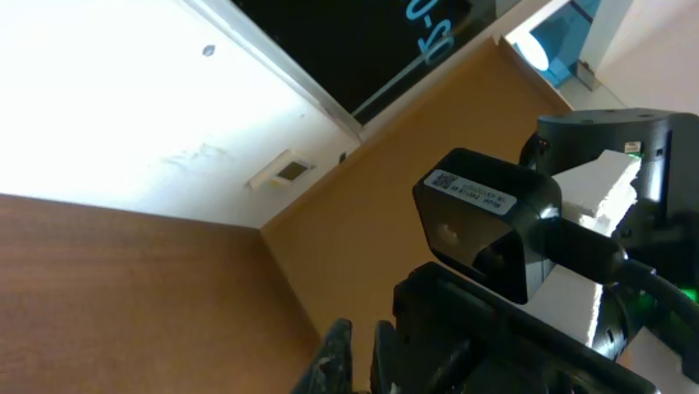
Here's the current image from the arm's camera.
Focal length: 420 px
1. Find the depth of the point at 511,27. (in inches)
39.5in
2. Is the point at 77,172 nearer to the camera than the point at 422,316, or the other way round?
The point at 422,316
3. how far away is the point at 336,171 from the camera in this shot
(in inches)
43.4in
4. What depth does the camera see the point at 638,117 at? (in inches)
7.1in
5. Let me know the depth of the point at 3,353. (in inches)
17.8in
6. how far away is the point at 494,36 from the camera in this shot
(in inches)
39.5in
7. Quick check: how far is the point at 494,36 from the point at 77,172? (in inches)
36.3in
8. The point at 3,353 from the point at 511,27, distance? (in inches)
43.8in
